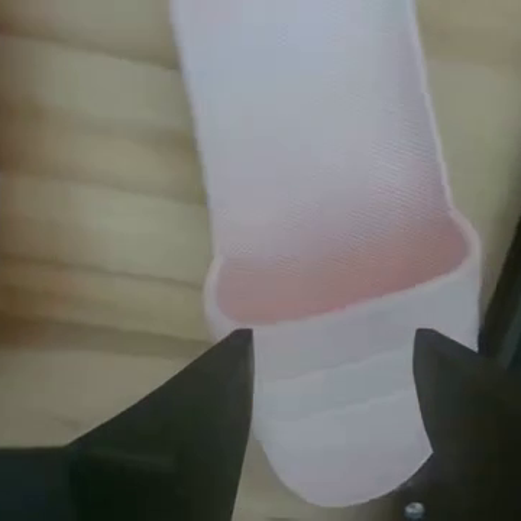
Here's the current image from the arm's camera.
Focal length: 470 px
Q: From the wrist cam's point of view, where is the pink slide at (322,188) relative to the gripper's aim, horizontally and vertically? No need to be exact.
A: In the plane at right angles to the fingers, the tool must move to align with the pink slide by 0 cm left and 2 cm up.
Q: how far till the fingertips are even with the pink slide
No need to be exact.
A: Along where the gripper points, the separation between its tips and the pink slide is 8 cm.
